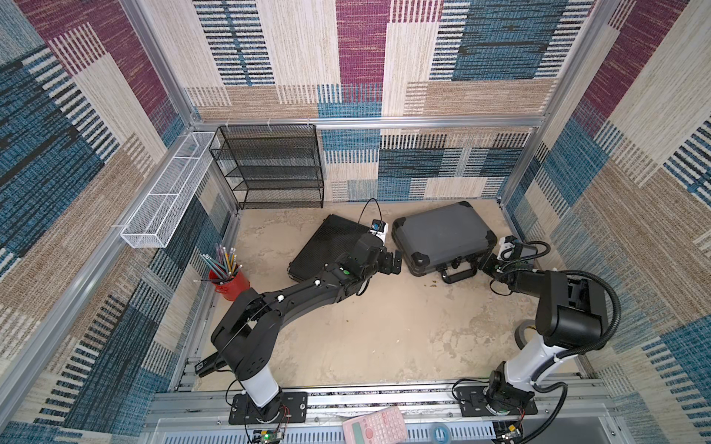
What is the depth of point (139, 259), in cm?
73.0
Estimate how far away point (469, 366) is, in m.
0.82
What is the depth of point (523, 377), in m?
0.61
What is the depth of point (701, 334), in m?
0.55
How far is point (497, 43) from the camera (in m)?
0.79
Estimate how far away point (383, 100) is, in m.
0.92
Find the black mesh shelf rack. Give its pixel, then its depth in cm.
(263, 166), 111.3 cm
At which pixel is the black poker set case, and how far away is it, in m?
(320, 248), 1.025 m
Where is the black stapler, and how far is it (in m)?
(219, 359), 0.797 m
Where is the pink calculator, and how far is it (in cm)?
(386, 426), 71.0 cm
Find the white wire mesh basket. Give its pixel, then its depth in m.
(156, 220), 0.721 m
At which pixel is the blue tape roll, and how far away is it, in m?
(441, 434), 0.712 m
